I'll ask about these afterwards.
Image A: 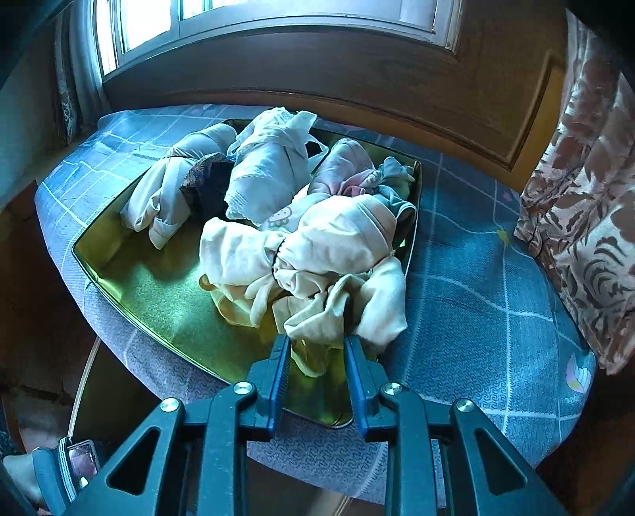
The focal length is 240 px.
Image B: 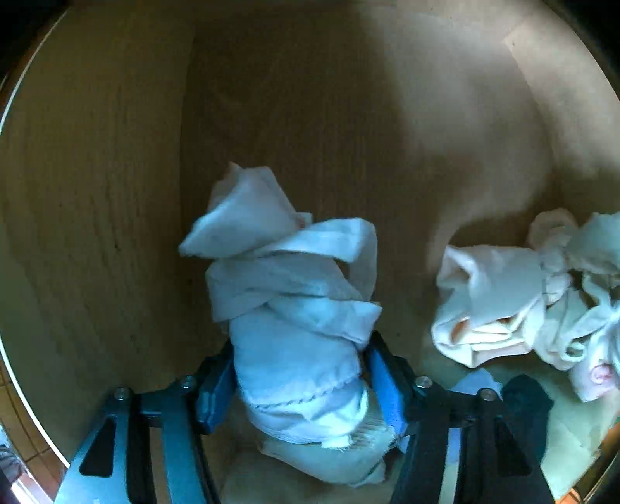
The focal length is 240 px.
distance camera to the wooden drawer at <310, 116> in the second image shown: 14 centimetres
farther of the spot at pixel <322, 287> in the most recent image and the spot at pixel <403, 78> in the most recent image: the spot at pixel <403, 78> in the most recent image
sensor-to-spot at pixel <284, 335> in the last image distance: 9 centimetres
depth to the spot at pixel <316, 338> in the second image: 9 centimetres
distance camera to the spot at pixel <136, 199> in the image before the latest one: 19 centimetres
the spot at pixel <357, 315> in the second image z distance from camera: 9 centimetres
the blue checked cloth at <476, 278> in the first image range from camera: 21 centimetres
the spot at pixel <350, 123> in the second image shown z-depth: 14 centimetres
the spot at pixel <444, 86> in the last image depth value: 13 centimetres
